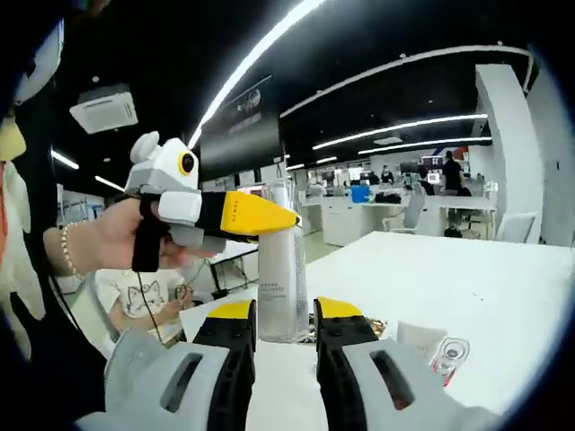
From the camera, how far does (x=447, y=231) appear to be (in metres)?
2.334

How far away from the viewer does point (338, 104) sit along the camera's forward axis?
3315mm

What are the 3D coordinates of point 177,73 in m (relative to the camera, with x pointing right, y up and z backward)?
(-1.403, 1.872, -1.652)

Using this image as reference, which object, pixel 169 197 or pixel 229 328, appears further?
pixel 169 197

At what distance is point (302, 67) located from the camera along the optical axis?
7.080 ft

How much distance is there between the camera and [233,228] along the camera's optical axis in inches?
4.77

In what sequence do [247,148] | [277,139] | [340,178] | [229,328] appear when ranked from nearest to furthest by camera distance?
[229,328] < [277,139] < [247,148] < [340,178]

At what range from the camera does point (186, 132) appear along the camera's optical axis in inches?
131.08

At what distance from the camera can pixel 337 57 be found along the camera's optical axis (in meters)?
1.901

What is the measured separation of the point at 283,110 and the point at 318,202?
2.021m

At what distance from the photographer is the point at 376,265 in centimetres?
69.6

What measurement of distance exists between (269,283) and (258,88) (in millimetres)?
745

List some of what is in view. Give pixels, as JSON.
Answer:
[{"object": "white table", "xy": [449, 278]}, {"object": "tall clear bottle", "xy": [283, 269]}]

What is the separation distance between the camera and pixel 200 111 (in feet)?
9.065

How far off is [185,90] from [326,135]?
3915mm

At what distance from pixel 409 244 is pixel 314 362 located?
2.613ft

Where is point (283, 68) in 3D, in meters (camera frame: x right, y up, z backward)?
(-0.020, 2.160, -2.169)

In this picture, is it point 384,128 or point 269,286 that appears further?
point 384,128
